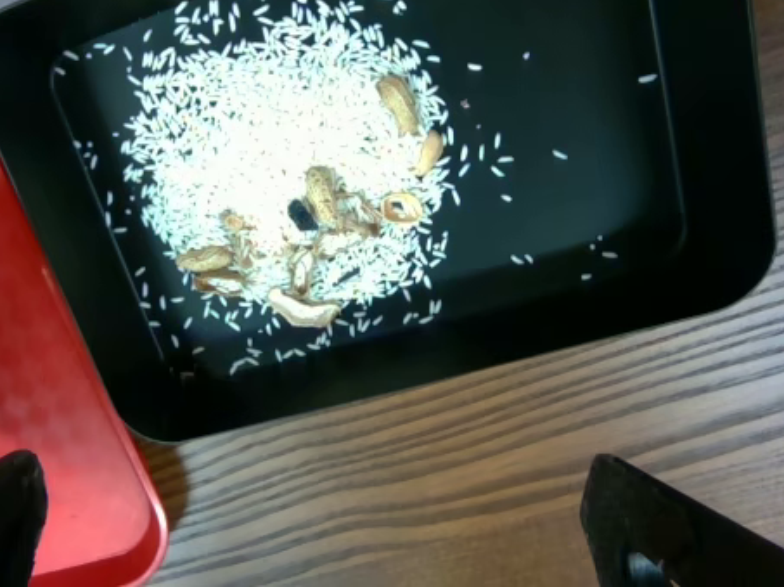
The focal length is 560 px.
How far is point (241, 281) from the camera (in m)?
0.260
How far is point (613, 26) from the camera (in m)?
0.220
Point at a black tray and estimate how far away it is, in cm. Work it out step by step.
Pixel: (708, 224)
Opposite edges: (34, 227), (756, 63)
Size in pixels = sqrt((756 - 34)^2 + (227 - 63)^2) = 740 px
Actual size: about 27.2 cm
Depth = focal length * actual size / size in pixels = 560 * 27.2 / 740 = 20.6 cm
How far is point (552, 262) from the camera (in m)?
0.248
